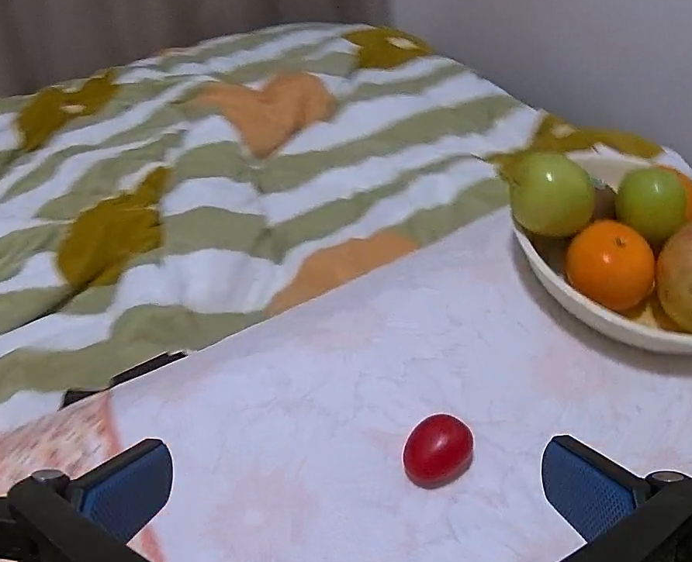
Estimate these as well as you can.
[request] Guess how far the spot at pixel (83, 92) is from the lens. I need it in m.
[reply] Approx. 1.041 m
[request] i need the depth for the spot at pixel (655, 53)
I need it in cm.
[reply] Approx. 81.3 cm
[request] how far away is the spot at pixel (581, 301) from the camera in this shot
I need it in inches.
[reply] Approx. 12.1 in
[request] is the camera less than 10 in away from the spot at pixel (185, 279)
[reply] No
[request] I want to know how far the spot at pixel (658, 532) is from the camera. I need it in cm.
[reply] Approx. 7.4 cm
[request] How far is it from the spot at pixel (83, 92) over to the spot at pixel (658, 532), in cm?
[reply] Approx. 120.1 cm
